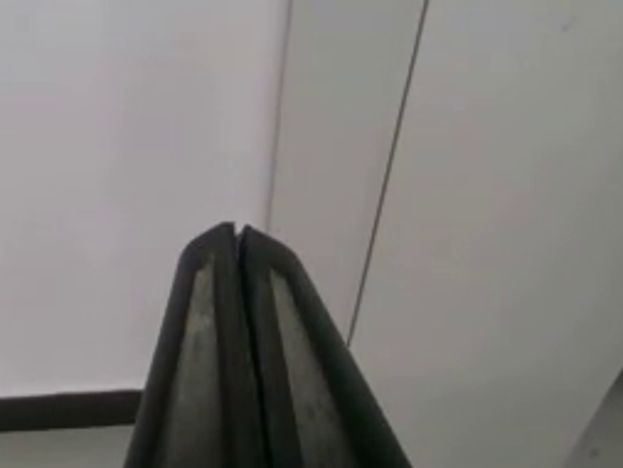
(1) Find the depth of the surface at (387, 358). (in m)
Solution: 0.600 m
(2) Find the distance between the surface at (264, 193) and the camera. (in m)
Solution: 0.813 m
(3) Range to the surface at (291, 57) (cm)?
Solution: 68.0 cm
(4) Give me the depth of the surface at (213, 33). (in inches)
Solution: 27.3 in
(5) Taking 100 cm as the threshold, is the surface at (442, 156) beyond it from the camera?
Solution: nope
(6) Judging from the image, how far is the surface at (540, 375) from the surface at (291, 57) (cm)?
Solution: 32.2 cm
